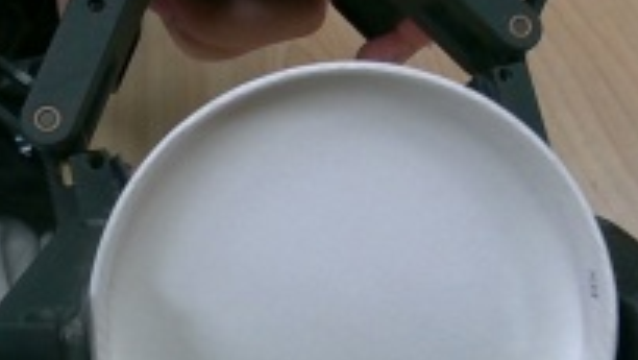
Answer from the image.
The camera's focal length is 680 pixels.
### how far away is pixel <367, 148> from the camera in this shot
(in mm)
Maybe 77 millimetres.

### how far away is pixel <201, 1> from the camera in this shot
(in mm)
Maybe 166 millimetres.

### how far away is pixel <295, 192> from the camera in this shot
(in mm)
Maybe 76 millimetres.

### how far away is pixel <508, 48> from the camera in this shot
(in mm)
Maybe 140 millimetres.

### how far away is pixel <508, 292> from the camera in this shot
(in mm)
Maybe 76 millimetres.

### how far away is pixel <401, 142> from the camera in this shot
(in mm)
Maybe 77 millimetres.

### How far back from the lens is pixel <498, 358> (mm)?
Depth: 76 millimetres.

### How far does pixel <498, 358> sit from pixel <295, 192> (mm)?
Approximately 29 millimetres.

